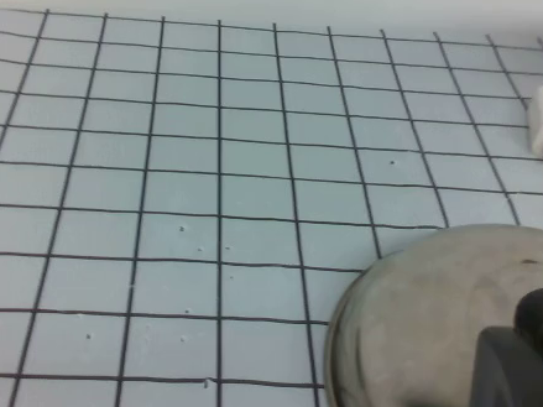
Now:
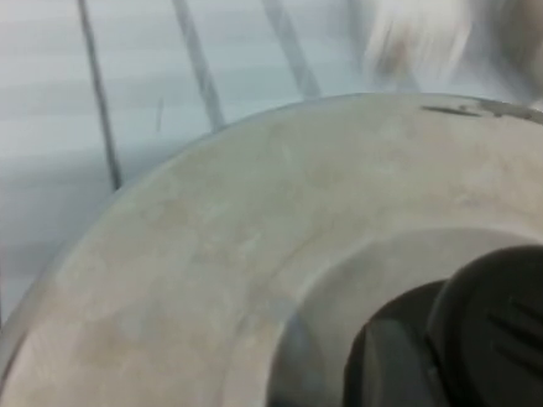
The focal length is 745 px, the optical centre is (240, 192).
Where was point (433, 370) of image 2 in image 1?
on the gripper
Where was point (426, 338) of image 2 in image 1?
on the gripper
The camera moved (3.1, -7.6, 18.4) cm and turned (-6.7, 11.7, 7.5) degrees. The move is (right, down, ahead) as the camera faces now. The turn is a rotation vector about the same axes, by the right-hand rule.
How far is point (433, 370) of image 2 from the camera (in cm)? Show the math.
Same point in image 1: it moves with the camera, so can't triangulate
Depth ≈ 9.5 cm
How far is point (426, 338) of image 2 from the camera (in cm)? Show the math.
Same point in image 1: it moves with the camera, so can't triangulate
Depth ≈ 10.6 cm
